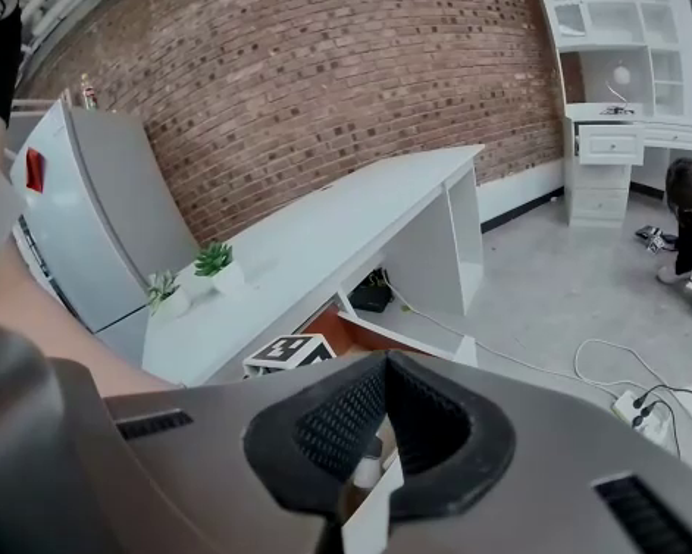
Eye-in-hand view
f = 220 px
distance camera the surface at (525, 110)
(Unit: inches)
About 40 in.
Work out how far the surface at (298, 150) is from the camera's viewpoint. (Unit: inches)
About 43 in.
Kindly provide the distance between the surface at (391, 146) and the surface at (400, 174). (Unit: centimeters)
About 58 cm.
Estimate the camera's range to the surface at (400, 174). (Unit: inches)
About 28 in.
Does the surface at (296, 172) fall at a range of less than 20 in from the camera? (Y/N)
N.
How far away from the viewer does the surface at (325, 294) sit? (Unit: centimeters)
About 38 cm.
